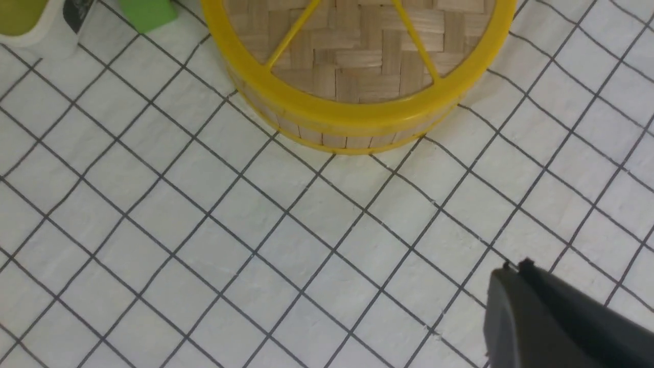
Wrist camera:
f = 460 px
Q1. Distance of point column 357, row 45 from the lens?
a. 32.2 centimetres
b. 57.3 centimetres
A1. a.

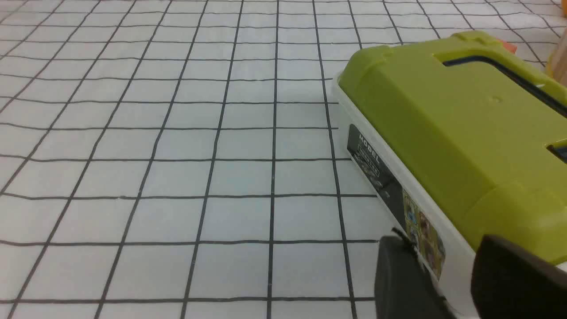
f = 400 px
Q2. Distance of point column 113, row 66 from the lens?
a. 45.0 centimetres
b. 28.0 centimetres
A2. a.

